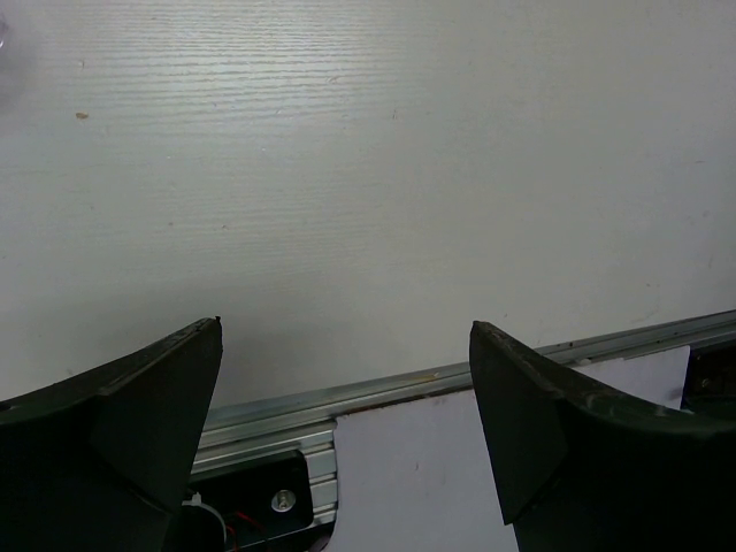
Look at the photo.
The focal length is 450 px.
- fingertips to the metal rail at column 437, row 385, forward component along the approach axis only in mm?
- ~94 mm.
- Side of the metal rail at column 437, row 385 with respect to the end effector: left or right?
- Right.
